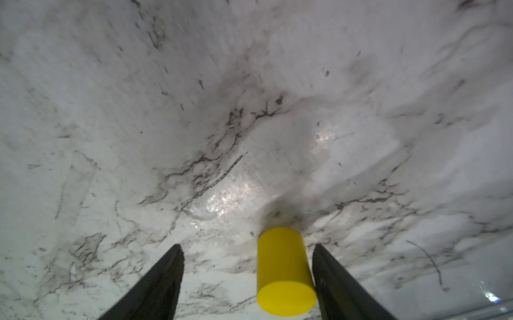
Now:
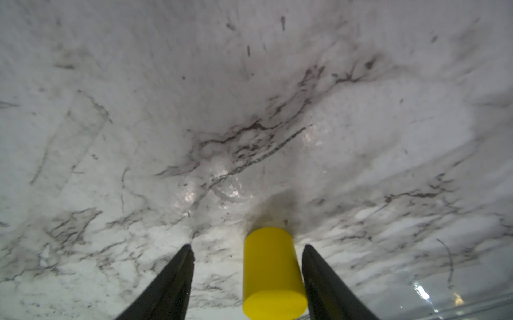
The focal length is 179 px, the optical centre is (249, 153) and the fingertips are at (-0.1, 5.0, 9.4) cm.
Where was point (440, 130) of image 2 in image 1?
[365, 142]
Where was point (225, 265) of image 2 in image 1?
[211, 274]
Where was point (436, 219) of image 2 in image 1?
[398, 222]
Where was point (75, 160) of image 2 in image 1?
[81, 198]
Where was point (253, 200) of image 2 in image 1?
[218, 217]
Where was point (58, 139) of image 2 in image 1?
[68, 185]
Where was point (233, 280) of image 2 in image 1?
[222, 288]
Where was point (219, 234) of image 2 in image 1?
[198, 248]
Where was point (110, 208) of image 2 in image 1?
[111, 232]
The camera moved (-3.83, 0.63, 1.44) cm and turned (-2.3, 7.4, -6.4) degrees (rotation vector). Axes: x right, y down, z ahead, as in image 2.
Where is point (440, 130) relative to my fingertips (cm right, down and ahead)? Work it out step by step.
Same point in image 1: (365, 142)
Lens distortion: small
With the camera's turn undone = (365, 142) rotated by (2.3, -7.4, 6.4) degrees = (336, 147)
Disparity in x = 336 - 440 = -104 px
Pixels from centre = 336 - 249 = 87 px
Depth = (focal length · move right - pixels from centre · move ahead) / disparity = (179 · (-3.83) - 87 · 1.44) / (-104) = (-685.57 - 125.28) / (-104) = -810.85 / (-104) = 7.8 cm
Right of the camera = (x - centre x) · depth / focal length = (440 - 249) · 7.8 / 179 = 8.3 cm
Down from the camera = (y - centre y) · depth / focal length = (130 - 153) · 7.8 / 179 = -1.0 cm
Offset = (right, down, depth) - fingertips = (8.3, -1.0, 7.8) - (-0.1, 5.0, 9.4) = (8.4, -6.0, -1.6) cm
Between the fingers? no
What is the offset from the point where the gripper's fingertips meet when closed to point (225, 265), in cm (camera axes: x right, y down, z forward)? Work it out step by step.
Same point in image 1: (211, 274)
Lens distortion: small
With the camera's turn undone = (211, 274) rotated by (2.3, -7.4, 6.4) degrees = (174, 262)
Disparity in x = 174 - 225 = -51 px
Pixels from centre = 174 - 249 = -75 px
Depth = (focal length · move right - pixels from centre · move ahead) / disparity = (179 · (-3.83) - (-75) · 1.44) / (-51) = (-685.57 - (-108)) / (-51) = -577.57 / (-51) = 11.3 cm
Right of the camera ≈ -1.5 cm
Down from the camera ≈ 6.6 cm
Offset = (right, down, depth) - fingertips = (-1.5, 6.6, 11.3) - (-0.1, 5.0, 9.4) = (-1.4, 1.6, 1.9) cm
Between the fingers? no
